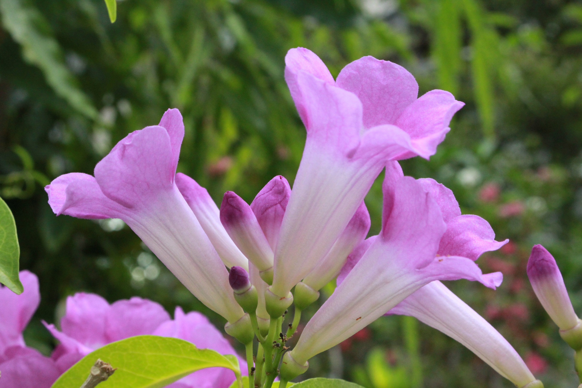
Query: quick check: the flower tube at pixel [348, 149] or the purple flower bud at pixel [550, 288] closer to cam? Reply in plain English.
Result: The closer one is the flower tube.
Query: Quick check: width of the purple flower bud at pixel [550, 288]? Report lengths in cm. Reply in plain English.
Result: roughly 0.9 cm
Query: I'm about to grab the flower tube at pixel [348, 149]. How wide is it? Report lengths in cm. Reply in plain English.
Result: I'd estimate 4.3 cm.
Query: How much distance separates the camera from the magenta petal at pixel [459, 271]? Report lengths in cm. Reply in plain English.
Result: 19.5 cm.
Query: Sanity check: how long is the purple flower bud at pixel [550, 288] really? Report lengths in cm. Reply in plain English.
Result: Approximately 2.7 cm.
